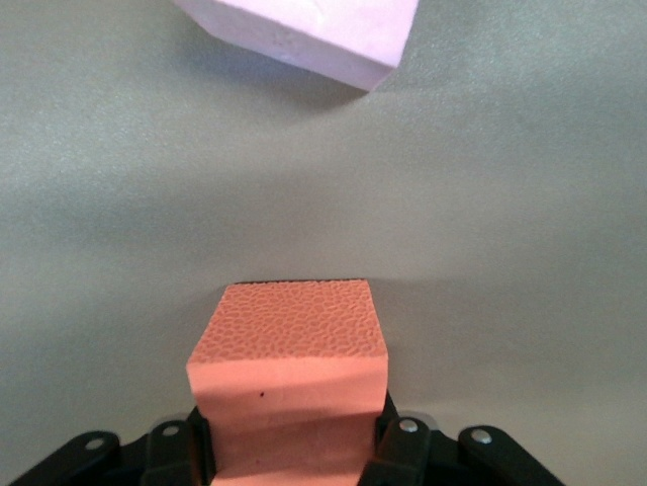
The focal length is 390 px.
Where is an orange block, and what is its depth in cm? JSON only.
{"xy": [288, 363], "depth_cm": 11.3}
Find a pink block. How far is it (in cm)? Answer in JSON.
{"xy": [349, 41], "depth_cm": 9.3}
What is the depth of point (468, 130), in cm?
15.4
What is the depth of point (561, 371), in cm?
18.4
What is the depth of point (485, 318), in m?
0.176
